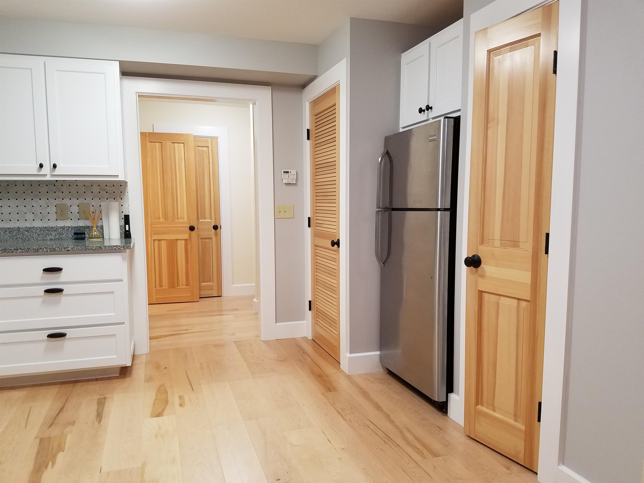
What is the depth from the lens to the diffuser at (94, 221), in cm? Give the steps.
Edges: (94, 209), (95, 240)
Actual size across the view ≈ 23.1 cm
Apparent size = √((95 - 94)² + (240 - 209)²) = 31 px
Focal length ≈ 480 px
Depth = focal length · actual size / apparent size = 480 · 23.1 / 31 = 357.7 cm
